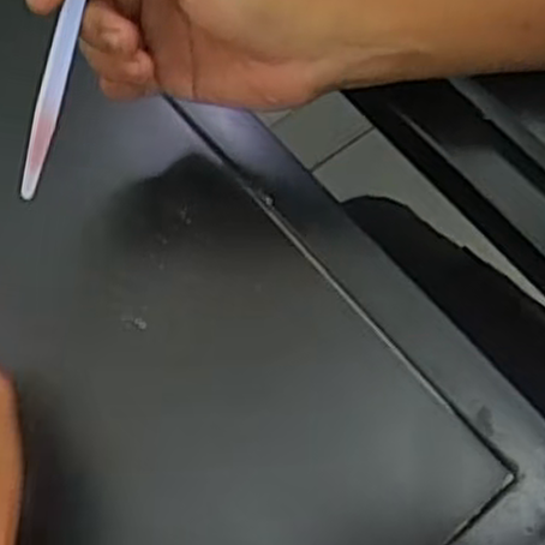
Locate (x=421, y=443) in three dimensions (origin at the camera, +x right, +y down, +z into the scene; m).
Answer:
(0.084, 0.095, 0.527)

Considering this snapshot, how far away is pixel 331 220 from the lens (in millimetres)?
511

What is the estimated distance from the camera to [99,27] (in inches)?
15.92

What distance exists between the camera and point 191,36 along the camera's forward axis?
1.451 ft

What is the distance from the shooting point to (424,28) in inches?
16.39

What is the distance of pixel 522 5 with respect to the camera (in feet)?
1.357

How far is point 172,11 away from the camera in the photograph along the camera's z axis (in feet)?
1.436

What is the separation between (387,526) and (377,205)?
35.3 centimetres

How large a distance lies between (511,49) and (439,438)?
223 mm

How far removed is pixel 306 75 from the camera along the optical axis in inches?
16.74

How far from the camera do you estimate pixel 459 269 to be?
71.8 centimetres

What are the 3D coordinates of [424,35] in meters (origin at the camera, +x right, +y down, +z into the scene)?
(0.071, -0.111, 0.418)

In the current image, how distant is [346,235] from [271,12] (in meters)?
0.145

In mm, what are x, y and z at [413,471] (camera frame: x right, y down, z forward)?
(80, 110, 529)

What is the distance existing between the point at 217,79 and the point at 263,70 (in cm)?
3.2

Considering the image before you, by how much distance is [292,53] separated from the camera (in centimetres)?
41.6
